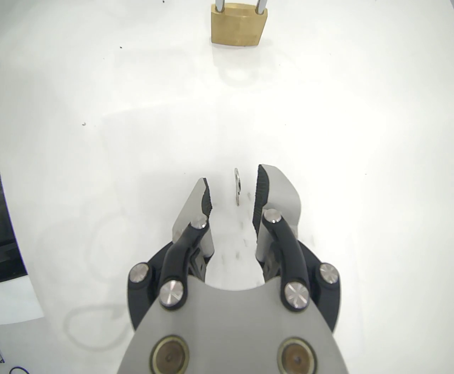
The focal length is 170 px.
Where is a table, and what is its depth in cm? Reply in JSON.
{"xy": [106, 106], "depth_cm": 14.4}
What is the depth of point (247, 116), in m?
0.156
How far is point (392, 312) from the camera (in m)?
0.174
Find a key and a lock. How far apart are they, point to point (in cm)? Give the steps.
Key: at (237, 186), depth ≈ 15.4 cm
Lock: at (239, 24), depth ≈ 13.2 cm
Difference in the image plane ≈ 13.3 cm
Depth difference = 15.4 - 13.2 = 2.2 cm
Distance = sqrt(difference in the image plane^2 + depth difference^2) = sqrt(13.3^2 + 2.2^2) = 13.5 cm
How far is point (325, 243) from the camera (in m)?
0.164
